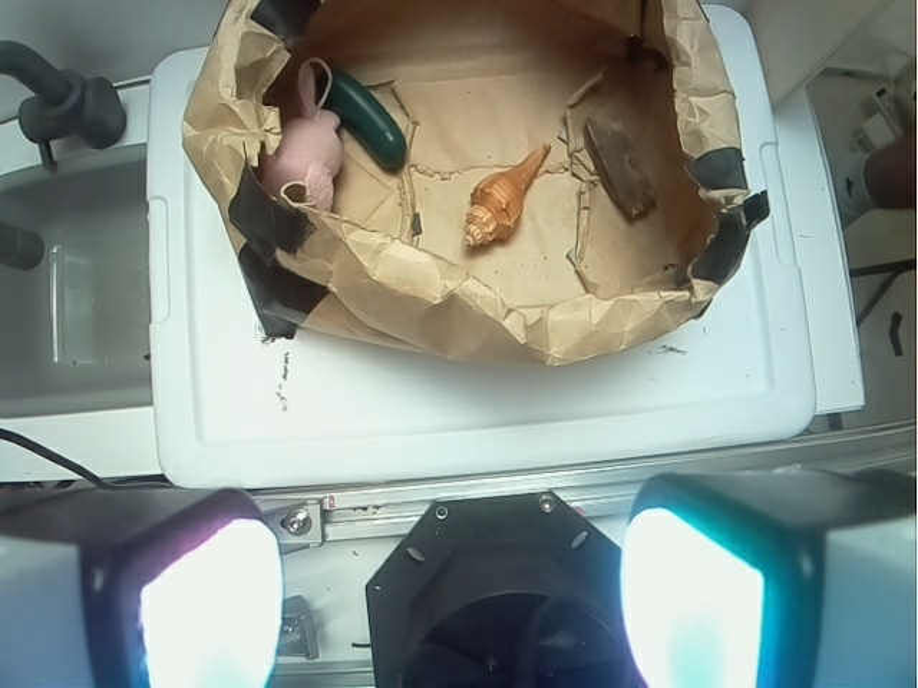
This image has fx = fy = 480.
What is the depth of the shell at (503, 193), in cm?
28.6
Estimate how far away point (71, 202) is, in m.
0.313
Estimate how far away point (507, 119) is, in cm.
29.9
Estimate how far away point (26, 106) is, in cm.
28.2
